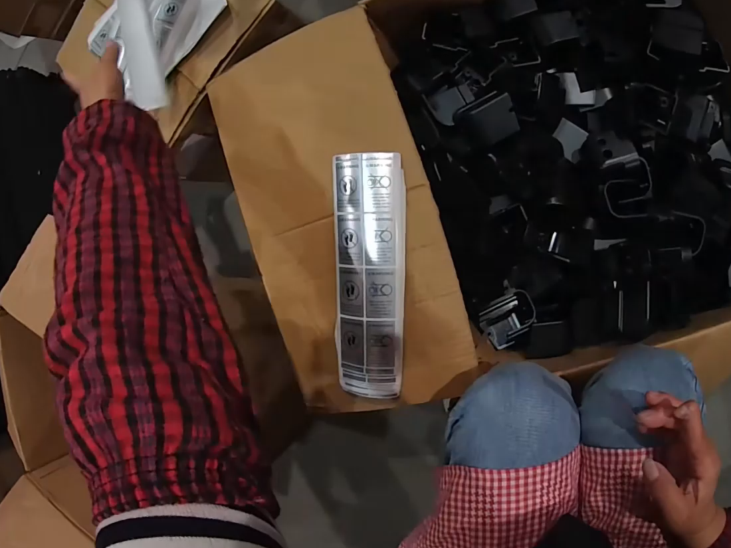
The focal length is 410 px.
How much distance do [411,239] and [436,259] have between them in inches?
1.50

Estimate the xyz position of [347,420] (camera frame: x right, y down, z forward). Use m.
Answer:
(-0.034, 0.307, 0.817)

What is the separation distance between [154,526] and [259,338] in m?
0.480

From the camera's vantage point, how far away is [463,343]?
47.2 cm

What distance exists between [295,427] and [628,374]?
621 mm

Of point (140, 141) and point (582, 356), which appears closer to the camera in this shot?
point (140, 141)

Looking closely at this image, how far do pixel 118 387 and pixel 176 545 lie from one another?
0.259 feet

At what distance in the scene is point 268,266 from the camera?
540mm

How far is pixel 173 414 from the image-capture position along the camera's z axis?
154 millimetres

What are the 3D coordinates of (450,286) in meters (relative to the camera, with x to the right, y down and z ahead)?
(0.101, 0.014, 0.477)

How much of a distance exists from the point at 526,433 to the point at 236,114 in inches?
20.25

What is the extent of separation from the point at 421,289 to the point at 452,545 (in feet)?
0.974

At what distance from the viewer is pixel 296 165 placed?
0.495 m

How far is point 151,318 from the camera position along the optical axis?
7.40 inches

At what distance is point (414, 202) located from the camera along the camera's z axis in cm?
47.2

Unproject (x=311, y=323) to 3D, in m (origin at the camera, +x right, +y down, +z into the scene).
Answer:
(-0.070, 0.065, 0.530)

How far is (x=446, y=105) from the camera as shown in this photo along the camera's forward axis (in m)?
0.548

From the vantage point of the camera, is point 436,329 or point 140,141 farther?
point 436,329

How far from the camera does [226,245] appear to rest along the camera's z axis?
0.836m

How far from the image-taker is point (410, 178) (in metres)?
0.466
